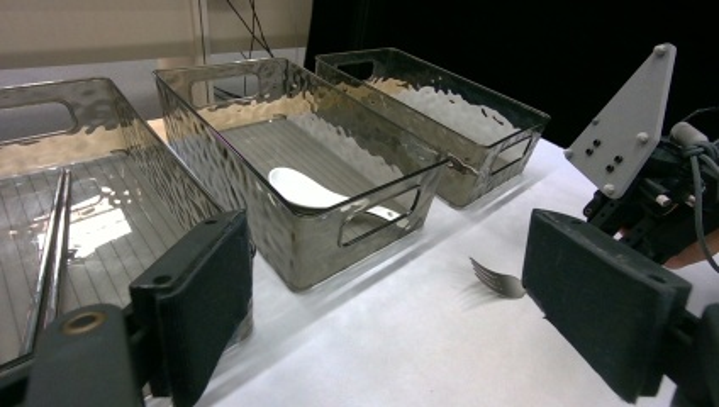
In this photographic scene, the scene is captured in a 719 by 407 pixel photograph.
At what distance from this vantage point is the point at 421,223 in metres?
0.343

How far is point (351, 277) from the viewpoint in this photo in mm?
292

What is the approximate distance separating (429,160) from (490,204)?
4.60 inches

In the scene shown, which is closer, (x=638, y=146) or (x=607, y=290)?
(x=607, y=290)

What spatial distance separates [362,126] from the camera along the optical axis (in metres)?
0.383

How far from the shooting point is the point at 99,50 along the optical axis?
1.201 meters

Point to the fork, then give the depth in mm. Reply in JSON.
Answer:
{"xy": [499, 280], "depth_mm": 308}

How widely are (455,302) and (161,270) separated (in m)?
0.254

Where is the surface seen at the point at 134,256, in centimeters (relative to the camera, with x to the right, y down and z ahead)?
(-16.5, 3.9, 26.9)

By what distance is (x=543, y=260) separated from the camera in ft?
0.288

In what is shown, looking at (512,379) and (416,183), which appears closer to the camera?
(512,379)

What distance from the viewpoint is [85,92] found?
325mm

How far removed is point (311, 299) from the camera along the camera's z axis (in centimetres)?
26.9

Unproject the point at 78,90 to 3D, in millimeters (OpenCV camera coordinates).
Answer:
(-248, -100, 322)

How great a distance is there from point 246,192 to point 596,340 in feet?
0.789

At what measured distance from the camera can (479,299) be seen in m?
0.293

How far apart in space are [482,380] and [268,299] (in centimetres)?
15.5

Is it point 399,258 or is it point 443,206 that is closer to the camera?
point 399,258
